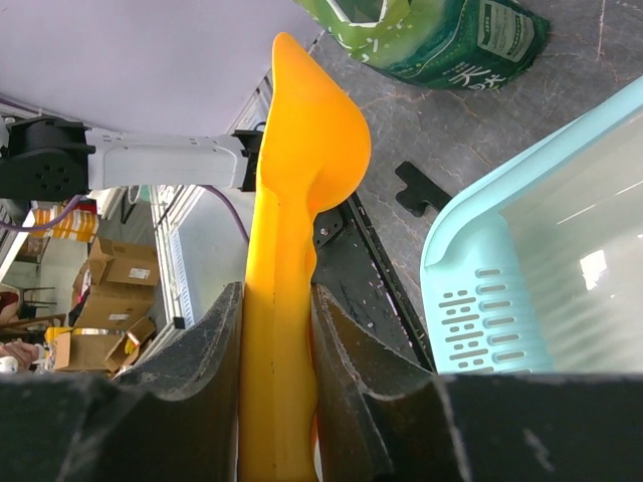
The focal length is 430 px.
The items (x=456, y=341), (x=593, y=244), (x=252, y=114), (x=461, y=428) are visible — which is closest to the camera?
(x=461, y=428)

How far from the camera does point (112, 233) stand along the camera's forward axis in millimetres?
3956

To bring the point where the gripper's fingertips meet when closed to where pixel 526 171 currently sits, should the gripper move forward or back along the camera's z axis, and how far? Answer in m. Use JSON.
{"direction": "forward", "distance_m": 0.182}

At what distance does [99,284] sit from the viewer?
283.1 centimetres

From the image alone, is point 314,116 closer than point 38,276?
Yes

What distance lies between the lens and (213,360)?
82 mm

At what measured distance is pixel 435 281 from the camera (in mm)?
384

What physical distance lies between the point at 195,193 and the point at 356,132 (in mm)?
878

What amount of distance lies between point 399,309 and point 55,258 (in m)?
5.902

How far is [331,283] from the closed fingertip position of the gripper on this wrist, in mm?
482

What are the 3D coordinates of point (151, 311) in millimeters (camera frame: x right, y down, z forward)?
(-1228, 511, 3021)

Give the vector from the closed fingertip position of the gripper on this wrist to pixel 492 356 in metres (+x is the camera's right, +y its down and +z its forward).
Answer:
(0.145, 0.071, 0.194)

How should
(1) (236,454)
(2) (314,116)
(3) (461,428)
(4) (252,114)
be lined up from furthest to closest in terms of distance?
(4) (252,114), (2) (314,116), (1) (236,454), (3) (461,428)

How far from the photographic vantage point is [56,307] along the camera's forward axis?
16.349 feet

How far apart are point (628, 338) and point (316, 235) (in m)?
0.392

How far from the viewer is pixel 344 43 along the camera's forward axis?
1.252 ft

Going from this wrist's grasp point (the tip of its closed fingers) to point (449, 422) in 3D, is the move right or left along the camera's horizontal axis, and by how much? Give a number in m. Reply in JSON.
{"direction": "right", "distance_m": 0.025}

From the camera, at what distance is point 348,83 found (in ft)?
2.228

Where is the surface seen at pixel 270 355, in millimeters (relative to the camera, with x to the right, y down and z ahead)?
(-14, 32, 118)

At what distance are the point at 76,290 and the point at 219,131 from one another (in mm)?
2779

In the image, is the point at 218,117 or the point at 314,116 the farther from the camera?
the point at 218,117

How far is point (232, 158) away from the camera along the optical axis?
54.9cm

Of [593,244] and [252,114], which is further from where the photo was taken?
[252,114]

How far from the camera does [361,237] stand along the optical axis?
60.3 centimetres

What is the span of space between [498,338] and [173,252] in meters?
0.867

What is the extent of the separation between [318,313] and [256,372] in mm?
23

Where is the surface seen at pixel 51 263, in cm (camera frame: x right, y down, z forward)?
(-352.7, 29.6, 535.0)
